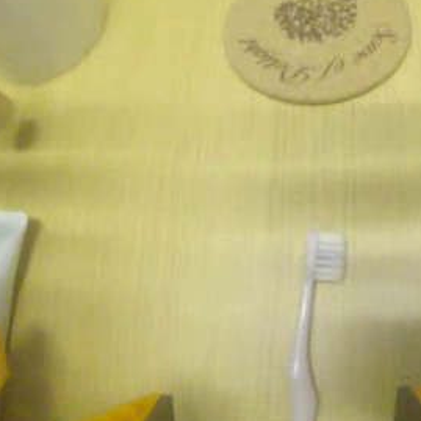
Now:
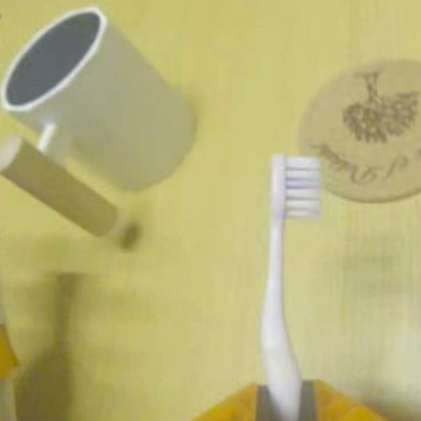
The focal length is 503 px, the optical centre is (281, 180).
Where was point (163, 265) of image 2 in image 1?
[60, 169]
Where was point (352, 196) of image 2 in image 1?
[281, 96]
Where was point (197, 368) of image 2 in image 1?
[103, 285]
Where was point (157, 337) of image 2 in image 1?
[55, 249]
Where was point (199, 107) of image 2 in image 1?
out of view
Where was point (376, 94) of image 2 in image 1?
out of view
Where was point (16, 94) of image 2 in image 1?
out of view
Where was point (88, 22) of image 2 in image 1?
out of view
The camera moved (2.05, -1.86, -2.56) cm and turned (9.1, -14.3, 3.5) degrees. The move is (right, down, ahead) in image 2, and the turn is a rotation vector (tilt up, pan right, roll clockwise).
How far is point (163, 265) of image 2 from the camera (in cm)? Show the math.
Same point in image 1: (60, 169)
Lens distortion: too large to triangulate
Depth by eye ≈ 28.2 cm
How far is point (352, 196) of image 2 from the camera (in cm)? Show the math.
Same point in image 1: (281, 96)
Lens distortion: too large to triangulate
Depth by eye ≈ 25.9 cm
